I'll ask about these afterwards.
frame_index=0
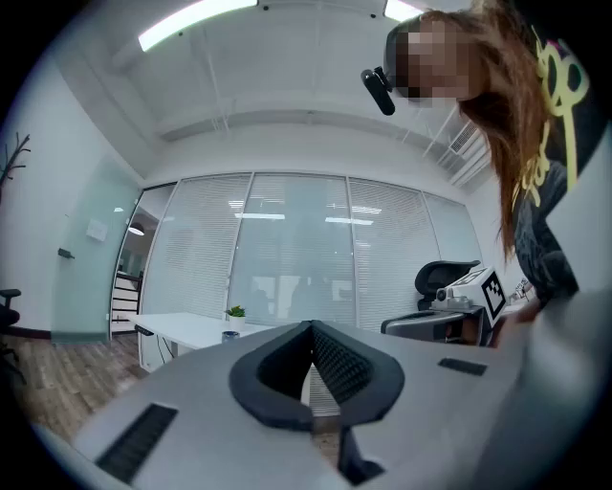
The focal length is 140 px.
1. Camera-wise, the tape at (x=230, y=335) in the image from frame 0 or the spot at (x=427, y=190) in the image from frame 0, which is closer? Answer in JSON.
{"estimate": "tape at (x=230, y=335) in the image from frame 0"}
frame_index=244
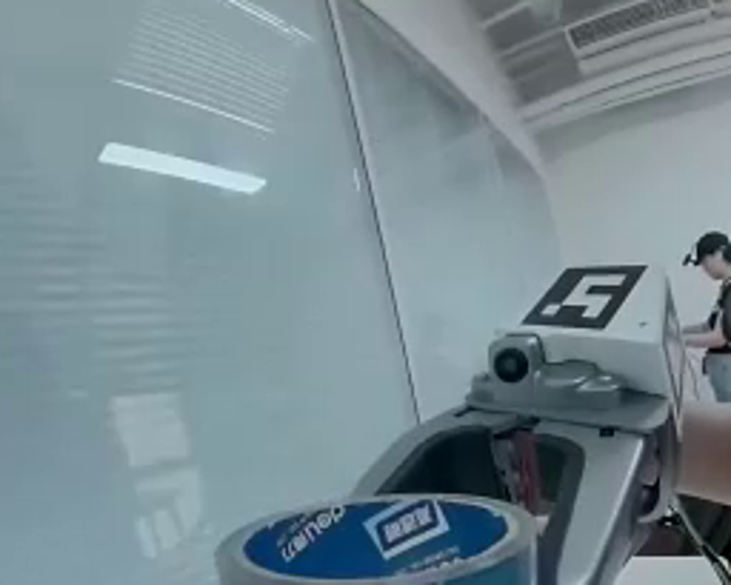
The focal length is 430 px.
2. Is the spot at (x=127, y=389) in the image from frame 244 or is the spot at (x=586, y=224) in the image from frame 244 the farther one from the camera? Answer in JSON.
{"estimate": "spot at (x=586, y=224) in the image from frame 244"}
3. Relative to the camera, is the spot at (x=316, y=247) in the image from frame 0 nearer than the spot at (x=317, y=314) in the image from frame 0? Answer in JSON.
{"estimate": false}
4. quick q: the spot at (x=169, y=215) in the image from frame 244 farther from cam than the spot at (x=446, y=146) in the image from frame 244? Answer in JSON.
{"estimate": false}
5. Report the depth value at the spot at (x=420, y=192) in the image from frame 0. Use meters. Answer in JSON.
{"estimate_m": 1.48}
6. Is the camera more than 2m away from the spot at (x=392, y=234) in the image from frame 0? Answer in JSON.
{"estimate": false}
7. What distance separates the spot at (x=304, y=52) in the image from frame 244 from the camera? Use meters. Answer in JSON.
{"estimate_m": 1.05}
